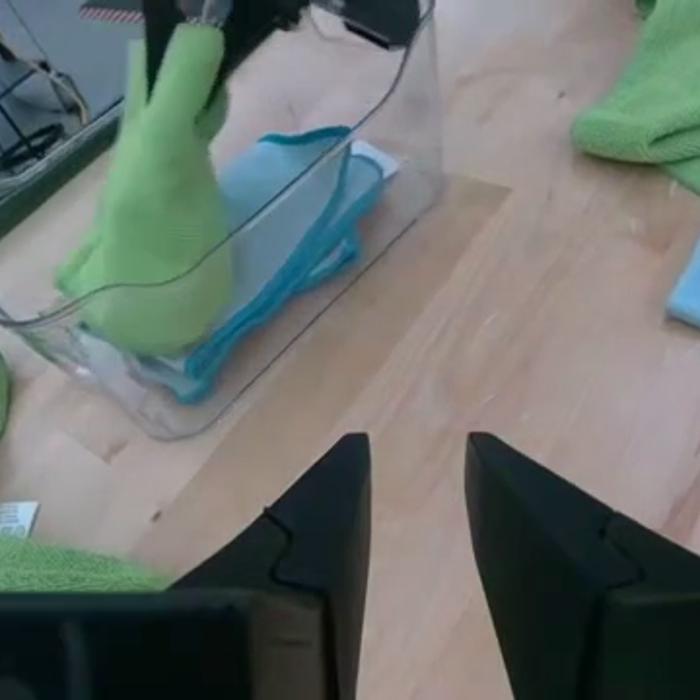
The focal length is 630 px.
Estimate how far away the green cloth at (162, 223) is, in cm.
27.3
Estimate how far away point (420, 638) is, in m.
0.227
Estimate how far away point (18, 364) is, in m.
0.384
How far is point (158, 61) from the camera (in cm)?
27.0
